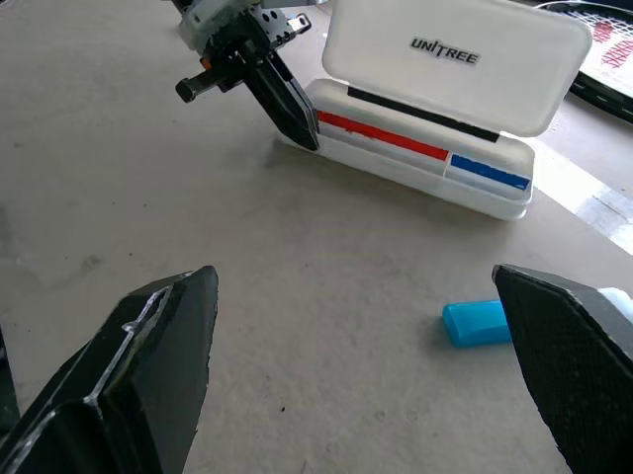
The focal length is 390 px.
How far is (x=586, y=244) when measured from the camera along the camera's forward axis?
271 millimetres

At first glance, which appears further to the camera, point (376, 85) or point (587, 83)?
point (587, 83)

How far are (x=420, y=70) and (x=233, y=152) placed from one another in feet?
0.513

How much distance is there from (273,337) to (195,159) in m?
0.153

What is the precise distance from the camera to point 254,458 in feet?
0.558

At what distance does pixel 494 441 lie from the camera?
0.180m

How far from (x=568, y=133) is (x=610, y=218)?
0.121 metres

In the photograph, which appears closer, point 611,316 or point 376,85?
point 611,316

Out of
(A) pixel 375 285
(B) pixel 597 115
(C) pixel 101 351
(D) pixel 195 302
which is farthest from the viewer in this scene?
(B) pixel 597 115

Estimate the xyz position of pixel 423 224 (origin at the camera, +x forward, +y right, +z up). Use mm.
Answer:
(266, 76, 9)

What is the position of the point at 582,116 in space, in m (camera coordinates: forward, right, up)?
(0.401, 0.282, 0.127)

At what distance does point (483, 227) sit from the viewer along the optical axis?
26.8 cm

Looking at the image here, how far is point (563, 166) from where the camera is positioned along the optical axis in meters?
0.338

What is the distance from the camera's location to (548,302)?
0.254 feet

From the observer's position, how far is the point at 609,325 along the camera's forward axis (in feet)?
0.214

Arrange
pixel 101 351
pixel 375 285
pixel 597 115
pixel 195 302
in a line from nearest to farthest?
pixel 101 351 → pixel 195 302 → pixel 375 285 → pixel 597 115

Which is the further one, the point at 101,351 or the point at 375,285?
the point at 375,285

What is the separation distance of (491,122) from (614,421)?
0.254 m

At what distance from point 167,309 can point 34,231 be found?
221 millimetres

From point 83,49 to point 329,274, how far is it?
33.8cm

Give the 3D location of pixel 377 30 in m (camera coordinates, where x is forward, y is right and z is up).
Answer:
(0.313, 0.053, 0.169)

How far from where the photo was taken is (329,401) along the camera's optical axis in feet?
0.617

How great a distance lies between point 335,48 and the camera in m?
0.339
